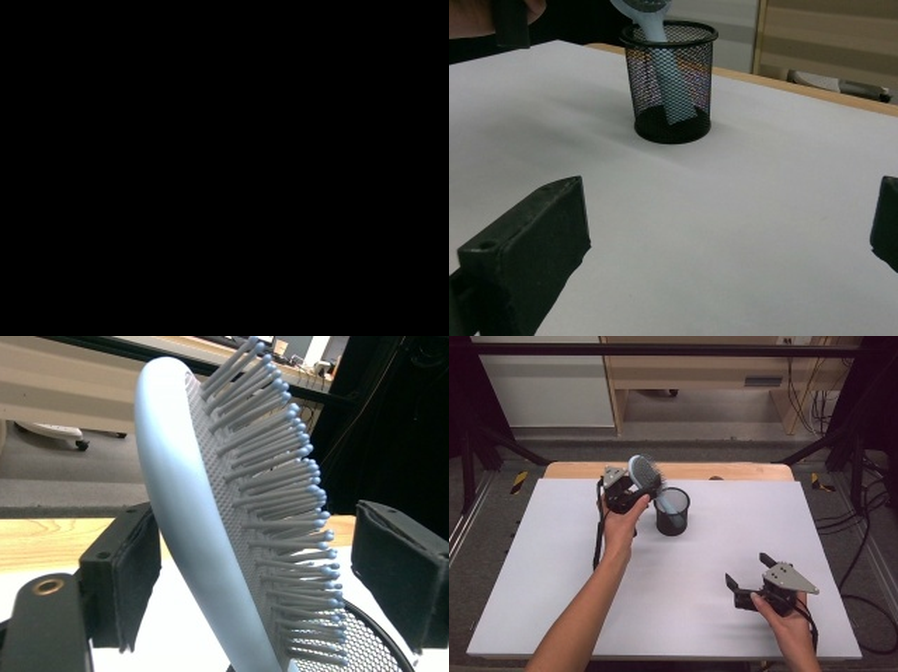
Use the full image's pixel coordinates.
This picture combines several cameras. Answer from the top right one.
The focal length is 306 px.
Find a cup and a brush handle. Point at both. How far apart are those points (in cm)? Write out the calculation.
Cup: at (645, 77), depth ≈ 26.9 cm
Brush handle: at (675, 90), depth ≈ 27.4 cm
Difference in the image plane ≈ 2.7 cm
Depth difference = 27.4 - 26.9 = 0.5 cm
Distance = sqrt(difference in the image plane^2 + depth difference^2) = sqrt(2.7^2 + 0.5^2) = 2.7 cm
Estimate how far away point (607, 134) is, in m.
0.32
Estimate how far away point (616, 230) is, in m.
0.21
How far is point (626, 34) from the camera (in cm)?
27.8
